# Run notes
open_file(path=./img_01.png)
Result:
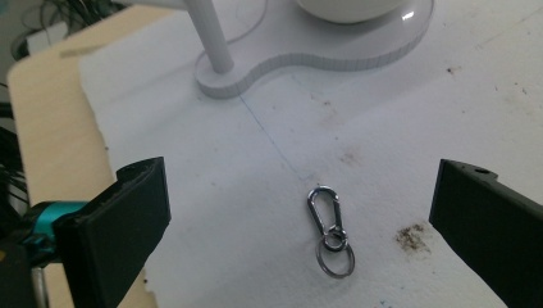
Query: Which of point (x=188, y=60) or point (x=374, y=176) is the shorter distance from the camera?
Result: Point (x=374, y=176)
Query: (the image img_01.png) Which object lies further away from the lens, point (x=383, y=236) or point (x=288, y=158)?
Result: Point (x=288, y=158)
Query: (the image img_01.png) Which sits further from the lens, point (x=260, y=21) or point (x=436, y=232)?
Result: Point (x=260, y=21)
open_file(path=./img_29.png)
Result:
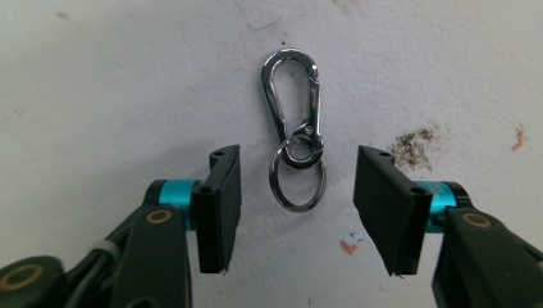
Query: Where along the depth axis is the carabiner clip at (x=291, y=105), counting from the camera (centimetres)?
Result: 11.7 cm
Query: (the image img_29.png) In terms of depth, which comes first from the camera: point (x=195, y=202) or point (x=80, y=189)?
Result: Point (x=195, y=202)
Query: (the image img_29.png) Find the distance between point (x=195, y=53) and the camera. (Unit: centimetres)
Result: 11.0 cm
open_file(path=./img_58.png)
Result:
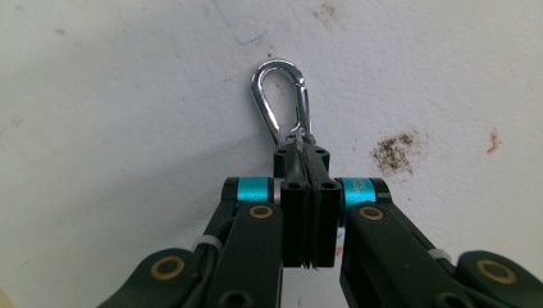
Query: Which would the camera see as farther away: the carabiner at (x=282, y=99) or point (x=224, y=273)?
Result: The carabiner at (x=282, y=99)
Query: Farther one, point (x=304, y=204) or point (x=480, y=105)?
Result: Point (x=480, y=105)
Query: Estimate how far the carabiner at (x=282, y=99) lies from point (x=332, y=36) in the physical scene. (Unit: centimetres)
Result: 3.7 cm
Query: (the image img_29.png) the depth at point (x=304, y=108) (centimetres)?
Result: 11.8 cm
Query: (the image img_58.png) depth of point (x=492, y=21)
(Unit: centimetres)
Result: 13.8 cm
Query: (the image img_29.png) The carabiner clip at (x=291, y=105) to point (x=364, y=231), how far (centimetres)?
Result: 6.7 cm
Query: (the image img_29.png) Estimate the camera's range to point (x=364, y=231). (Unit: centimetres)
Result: 12.8 cm
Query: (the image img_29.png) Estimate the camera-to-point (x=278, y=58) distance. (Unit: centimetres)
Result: 11.3 cm
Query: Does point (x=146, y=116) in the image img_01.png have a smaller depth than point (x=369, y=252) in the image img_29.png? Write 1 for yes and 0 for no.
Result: 0
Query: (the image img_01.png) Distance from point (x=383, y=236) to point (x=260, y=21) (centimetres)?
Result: 23.3 cm
